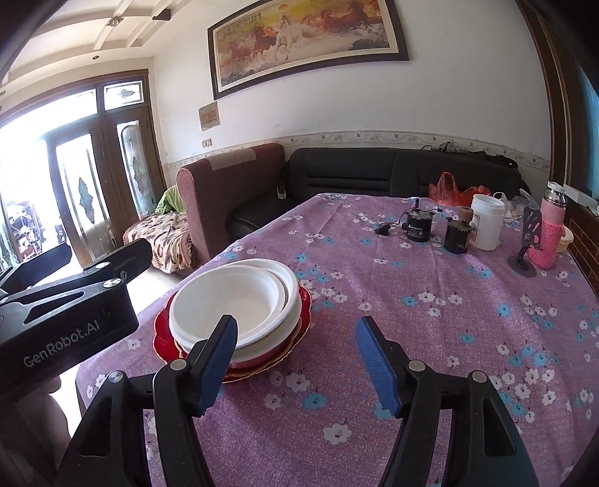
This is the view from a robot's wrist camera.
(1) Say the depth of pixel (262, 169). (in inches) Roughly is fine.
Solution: 67in
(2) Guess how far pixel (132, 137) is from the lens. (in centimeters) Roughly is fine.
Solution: 226cm
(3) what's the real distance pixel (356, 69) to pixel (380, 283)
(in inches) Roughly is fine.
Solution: 70in
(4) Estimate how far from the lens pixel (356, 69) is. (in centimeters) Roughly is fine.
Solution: 128cm
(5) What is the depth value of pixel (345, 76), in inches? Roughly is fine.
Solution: 53in
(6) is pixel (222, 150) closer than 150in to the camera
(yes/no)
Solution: yes
